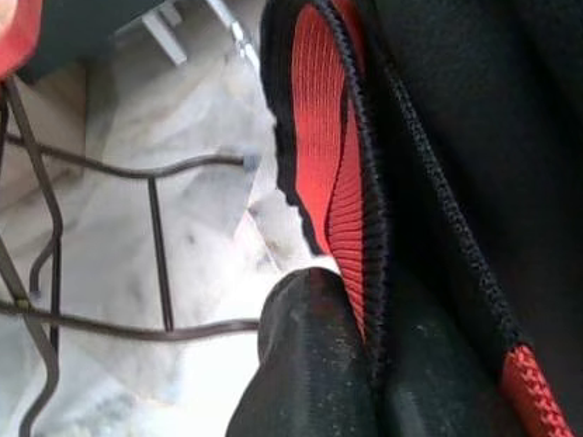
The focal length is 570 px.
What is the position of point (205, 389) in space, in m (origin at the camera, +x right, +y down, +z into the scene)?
(-0.154, 0.308, 1.009)

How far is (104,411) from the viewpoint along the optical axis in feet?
3.53

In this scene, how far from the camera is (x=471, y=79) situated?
0.260 feet

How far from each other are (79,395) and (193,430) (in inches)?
11.63

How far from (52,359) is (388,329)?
101.7cm

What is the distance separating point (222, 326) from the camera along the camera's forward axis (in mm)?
959

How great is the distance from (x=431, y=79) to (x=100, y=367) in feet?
3.89

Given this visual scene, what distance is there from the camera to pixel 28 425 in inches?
40.73

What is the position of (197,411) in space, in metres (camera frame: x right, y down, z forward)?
(-0.167, 0.341, 0.993)

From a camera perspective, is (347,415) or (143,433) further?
(143,433)

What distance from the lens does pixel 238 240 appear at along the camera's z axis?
1.18 meters

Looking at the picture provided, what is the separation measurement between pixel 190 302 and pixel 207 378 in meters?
0.18

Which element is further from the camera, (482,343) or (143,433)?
(143,433)

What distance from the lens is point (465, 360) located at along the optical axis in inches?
2.43

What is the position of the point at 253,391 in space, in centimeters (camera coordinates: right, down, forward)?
(-0.4, 2.0, 6.5)

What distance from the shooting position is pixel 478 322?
66mm

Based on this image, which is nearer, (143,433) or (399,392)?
(399,392)

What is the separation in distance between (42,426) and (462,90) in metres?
1.24

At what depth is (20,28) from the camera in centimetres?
38.8

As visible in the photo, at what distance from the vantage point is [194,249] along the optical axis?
122.0 cm

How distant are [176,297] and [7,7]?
83.2 cm
